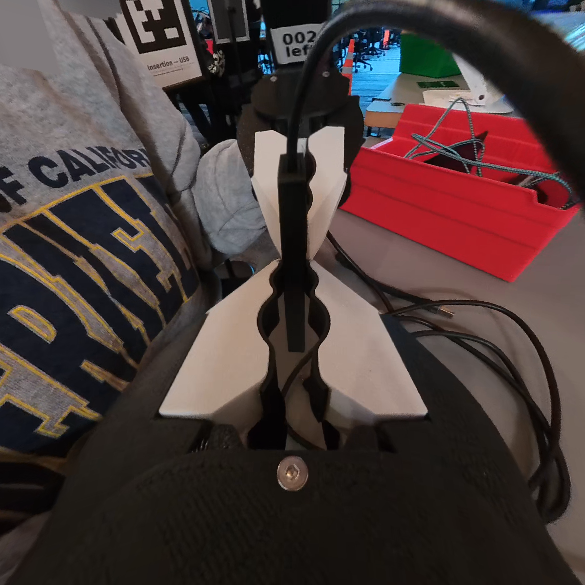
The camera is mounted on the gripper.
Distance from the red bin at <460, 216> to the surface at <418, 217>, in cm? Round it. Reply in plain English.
I get 5 cm.

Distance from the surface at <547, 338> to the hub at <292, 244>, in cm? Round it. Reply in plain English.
I get 27 cm.

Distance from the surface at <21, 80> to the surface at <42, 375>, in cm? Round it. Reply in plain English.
I get 21 cm.

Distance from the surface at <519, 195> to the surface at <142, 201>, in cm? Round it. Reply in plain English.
I get 34 cm.

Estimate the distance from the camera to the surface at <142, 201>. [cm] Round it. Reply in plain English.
Its depth is about 25 cm.

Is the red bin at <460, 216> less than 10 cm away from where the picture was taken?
No

